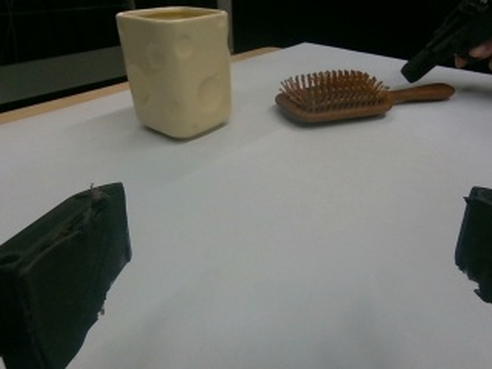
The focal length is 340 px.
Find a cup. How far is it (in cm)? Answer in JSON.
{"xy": [171, 36], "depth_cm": 27.2}
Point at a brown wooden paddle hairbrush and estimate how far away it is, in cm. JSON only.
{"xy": [329, 96], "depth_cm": 36.7}
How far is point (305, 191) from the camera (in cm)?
26.5
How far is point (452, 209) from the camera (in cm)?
24.8
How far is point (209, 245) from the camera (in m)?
0.215
